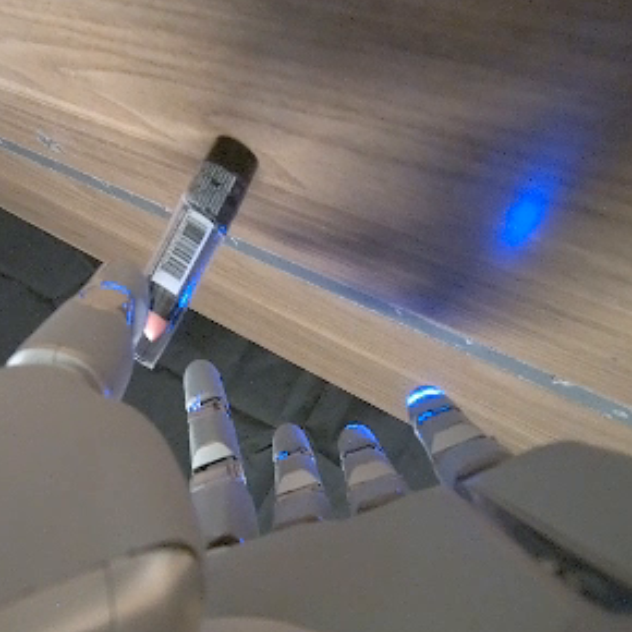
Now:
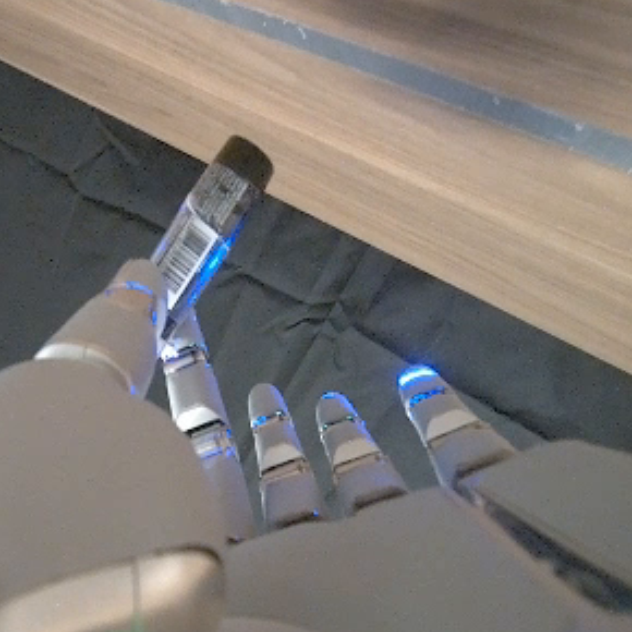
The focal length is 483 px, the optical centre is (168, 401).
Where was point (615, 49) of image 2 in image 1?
[477, 301]
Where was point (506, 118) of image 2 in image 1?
[410, 324]
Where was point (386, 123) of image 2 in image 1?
[317, 307]
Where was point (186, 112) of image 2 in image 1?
hidden
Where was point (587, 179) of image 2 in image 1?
[488, 375]
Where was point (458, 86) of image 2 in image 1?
[366, 297]
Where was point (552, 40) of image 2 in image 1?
[428, 286]
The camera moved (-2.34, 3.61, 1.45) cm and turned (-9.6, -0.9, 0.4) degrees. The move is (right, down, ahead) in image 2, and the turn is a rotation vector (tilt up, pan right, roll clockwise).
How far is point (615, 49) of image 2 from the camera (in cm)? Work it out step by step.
In image 1: (477, 301)
Lens distortion: small, but non-square pixels can throw off triangulation
Depth ~ 14.3 cm
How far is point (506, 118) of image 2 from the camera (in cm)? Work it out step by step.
In image 1: (410, 324)
Lens distortion: small, but non-square pixels can throw off triangulation
Depth ~ 19.6 cm
